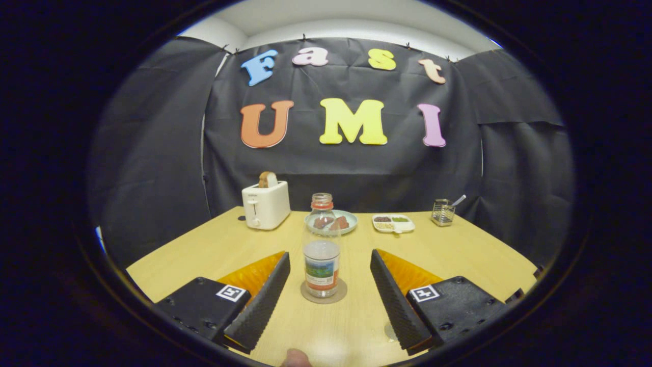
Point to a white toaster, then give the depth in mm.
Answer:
(266,204), 461 mm

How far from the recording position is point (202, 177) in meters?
0.734

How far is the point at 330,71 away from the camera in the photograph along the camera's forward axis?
697 mm

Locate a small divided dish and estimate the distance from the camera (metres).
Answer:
(392, 223), 0.542 metres

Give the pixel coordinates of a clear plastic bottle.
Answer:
(321, 247)

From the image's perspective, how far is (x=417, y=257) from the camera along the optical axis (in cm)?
33.8

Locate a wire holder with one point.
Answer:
(442, 212)

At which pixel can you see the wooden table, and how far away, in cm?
(458, 244), 36.3 cm

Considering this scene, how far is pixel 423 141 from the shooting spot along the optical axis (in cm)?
74.0

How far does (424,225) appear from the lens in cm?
52.9

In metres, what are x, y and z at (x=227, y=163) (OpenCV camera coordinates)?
(-0.534, -0.157, 0.734)

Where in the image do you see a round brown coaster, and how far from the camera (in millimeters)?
(341, 291), 247 millimeters

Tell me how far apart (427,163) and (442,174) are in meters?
0.126

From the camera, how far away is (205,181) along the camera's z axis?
750mm

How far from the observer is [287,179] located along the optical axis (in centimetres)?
75.4

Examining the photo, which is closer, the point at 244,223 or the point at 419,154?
the point at 244,223

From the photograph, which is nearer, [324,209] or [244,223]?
[324,209]

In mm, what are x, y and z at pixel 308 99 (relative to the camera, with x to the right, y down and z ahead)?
(-114, -525, 726)

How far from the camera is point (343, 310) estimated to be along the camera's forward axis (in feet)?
0.654

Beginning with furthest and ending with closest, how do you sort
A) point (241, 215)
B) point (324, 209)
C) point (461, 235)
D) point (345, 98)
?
point (345, 98) > point (241, 215) > point (461, 235) > point (324, 209)

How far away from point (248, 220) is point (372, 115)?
2.478 feet

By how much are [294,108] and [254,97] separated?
0.884 ft

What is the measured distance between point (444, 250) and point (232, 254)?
1.791 feet
